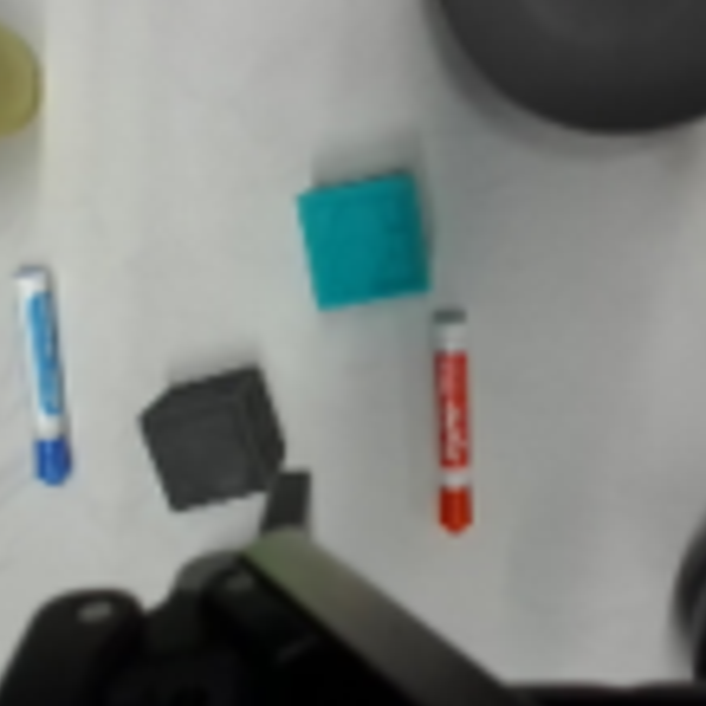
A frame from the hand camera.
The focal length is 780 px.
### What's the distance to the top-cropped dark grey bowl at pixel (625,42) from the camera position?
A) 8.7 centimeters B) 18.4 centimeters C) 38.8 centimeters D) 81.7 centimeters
C

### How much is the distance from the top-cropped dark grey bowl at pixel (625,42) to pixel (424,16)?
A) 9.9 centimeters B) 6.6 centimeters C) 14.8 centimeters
A

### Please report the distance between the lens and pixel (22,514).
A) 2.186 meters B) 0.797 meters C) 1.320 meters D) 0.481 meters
D

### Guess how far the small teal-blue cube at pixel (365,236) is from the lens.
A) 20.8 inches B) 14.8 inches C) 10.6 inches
B

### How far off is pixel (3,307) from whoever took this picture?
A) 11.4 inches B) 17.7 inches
B

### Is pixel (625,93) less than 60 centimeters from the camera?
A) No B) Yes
B

